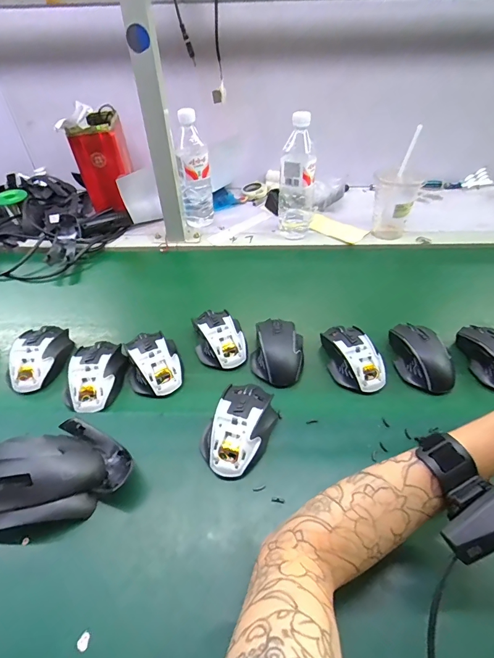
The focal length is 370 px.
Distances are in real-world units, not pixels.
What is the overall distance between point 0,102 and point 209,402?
88.9cm

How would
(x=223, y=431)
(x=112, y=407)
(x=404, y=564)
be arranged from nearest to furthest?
(x=404, y=564) → (x=223, y=431) → (x=112, y=407)

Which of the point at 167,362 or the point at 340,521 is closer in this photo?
the point at 340,521

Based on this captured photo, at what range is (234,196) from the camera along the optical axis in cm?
91.5

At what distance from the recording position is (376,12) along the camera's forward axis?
74.2 cm

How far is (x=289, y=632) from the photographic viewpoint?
21.1 cm

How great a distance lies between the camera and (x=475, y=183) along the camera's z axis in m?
0.943

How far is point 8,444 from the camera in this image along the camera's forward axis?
0.399 metres

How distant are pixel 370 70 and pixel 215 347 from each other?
26.81 inches

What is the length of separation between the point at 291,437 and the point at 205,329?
0.649ft

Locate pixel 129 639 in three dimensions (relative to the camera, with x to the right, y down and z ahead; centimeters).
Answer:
(-10.0, 26.4, 31.2)

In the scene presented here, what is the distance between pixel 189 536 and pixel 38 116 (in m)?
0.996

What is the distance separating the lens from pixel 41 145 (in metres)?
0.912

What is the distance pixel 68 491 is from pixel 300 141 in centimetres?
63.9

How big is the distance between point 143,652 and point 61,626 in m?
0.077

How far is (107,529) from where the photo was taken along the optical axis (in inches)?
14.79

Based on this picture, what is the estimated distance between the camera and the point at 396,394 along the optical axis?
49.3 centimetres

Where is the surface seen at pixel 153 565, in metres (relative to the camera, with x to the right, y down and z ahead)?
(-0.090, 0.228, 0.354)

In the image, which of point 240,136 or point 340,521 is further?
point 240,136

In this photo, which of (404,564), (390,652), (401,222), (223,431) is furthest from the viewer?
(401,222)

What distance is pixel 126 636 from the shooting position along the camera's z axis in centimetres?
31.3

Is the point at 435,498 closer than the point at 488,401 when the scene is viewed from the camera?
Yes

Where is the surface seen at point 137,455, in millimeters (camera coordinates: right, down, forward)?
(-129, 148, 430)
